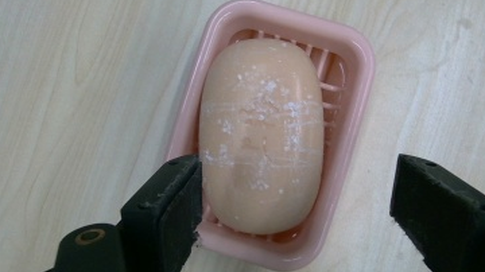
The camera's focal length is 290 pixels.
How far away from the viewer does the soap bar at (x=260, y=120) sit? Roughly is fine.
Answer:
0.13 metres
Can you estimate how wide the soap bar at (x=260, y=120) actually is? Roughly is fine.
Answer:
0.05 metres
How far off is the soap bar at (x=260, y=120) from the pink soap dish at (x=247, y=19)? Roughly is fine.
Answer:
0.06 metres
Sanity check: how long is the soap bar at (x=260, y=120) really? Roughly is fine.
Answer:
0.09 metres
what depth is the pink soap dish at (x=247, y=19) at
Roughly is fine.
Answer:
0.15 metres
